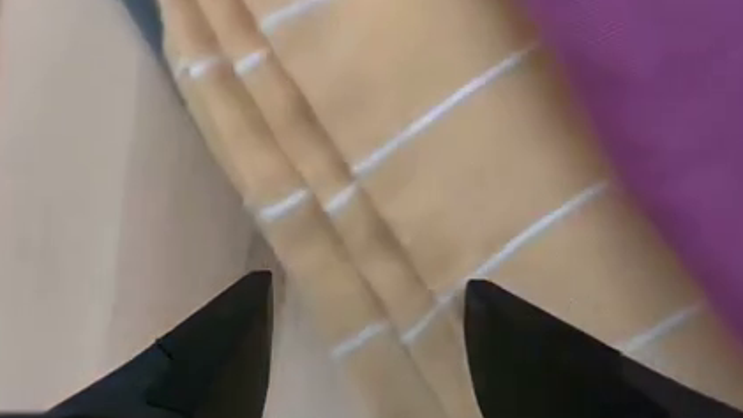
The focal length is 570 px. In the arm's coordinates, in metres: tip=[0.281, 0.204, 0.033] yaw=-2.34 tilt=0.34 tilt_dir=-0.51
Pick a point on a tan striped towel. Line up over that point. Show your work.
Tan striped towel: at (367, 110)
Going straight down, the gripper lands at: (372, 282)
Gap right in the image ~ -0.001 m
Gap up in the image ~ 0.038 m
Image right, in the arm's axes = (cos(yaw), sin(yaw)) = (cos(-2.34), sin(-2.34)) = (-0.696, -0.718)
Image up, in the arm's axes = (-sin(yaw), cos(yaw)) = (0.718, -0.696)
Move = gap right * image right + gap up * image up = -0.001 * (-0.696, -0.718) + 0.038 * (0.718, -0.696) = (0.028, -0.026) m
New position = tip + move = (0.281, 0.204) + (0.028, -0.026) = (0.309, 0.178) m
Distance to move = sqrt(0.028**2 + (-0.026)**2) = 0.038 m
Already lined up (within 0.02 m)? 0.038 >= 0.02, so no
